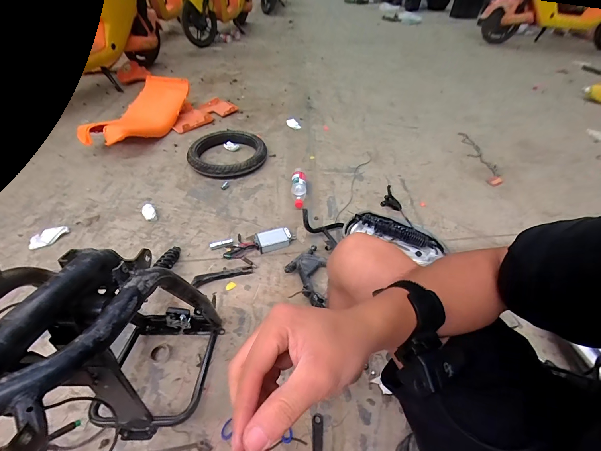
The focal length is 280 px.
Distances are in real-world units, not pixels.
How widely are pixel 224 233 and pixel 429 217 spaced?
80.5 cm

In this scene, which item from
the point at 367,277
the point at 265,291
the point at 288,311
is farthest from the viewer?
the point at 265,291

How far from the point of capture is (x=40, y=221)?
1.020 m

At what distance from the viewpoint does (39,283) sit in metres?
0.431

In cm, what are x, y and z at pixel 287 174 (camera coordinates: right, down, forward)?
(-5.7, -23.0, 126.2)

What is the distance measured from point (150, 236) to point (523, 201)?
152.1 cm

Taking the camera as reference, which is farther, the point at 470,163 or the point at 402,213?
the point at 470,163

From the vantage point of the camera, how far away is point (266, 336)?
8.06 inches

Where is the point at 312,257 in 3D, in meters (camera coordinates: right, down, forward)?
(0.040, 0.107, 0.941)

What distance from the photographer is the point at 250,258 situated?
3.159 feet

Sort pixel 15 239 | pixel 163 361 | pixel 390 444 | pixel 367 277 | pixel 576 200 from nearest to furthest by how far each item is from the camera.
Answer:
1. pixel 367 277
2. pixel 390 444
3. pixel 163 361
4. pixel 15 239
5. pixel 576 200

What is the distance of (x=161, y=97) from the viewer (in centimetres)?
137.6

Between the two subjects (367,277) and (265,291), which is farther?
(265,291)

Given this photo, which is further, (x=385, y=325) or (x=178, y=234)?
(x=178, y=234)

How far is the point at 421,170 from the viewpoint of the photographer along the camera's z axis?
131.8 cm

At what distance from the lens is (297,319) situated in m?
0.214

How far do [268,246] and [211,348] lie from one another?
0.388 meters

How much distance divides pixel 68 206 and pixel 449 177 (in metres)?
1.623

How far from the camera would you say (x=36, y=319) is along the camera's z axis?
314 mm

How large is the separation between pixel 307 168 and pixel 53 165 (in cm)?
113.1

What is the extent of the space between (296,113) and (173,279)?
1.301 meters

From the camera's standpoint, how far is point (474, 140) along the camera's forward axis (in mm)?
1500

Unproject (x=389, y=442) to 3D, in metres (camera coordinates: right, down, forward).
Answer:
(0.199, 0.482, 0.618)
